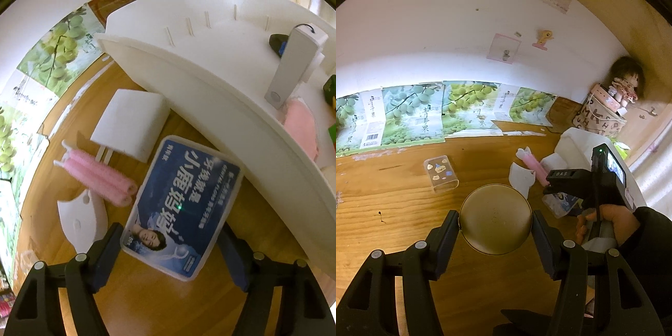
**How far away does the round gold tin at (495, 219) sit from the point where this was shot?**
Estimated at 10.3 centimetres.

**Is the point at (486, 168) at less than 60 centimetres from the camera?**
Yes

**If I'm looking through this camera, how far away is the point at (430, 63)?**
It's about 26.6 centimetres away.

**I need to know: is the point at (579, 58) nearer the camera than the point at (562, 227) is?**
No

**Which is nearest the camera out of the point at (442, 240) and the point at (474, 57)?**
The point at (442, 240), it seems.

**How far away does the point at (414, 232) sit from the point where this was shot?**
The camera is 20.5 centimetres from the point at (414, 232).

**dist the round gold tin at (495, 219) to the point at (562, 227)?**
They're about 25.0 centimetres apart.

